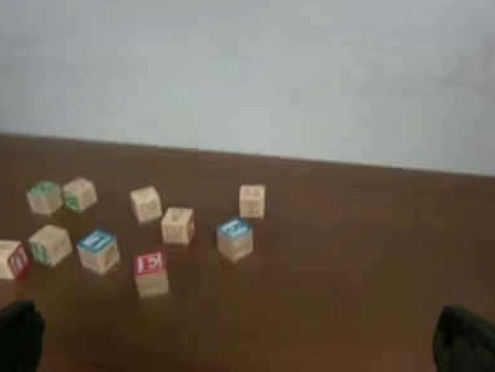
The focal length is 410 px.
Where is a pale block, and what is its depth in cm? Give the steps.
Position in the image: (178, 219)
Opposite edges: (178, 208), (178, 243)
Size in pixels = 243 − 208 = 35 px
Real size ≈ 4.2 cm
Depth = focal length × real size ÷ size in pixels = 410 × 4.2 ÷ 35 = 49.2 cm
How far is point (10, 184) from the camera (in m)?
0.614
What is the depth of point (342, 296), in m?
0.408
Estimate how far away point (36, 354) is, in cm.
9.3
